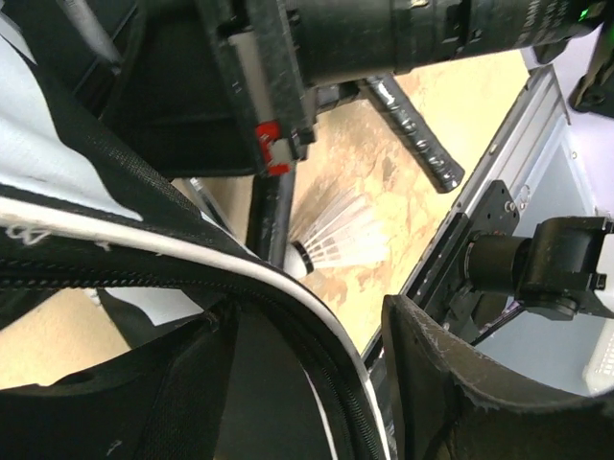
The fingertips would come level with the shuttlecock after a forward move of 11.5 cm.
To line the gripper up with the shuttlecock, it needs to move 0.9 cm right.
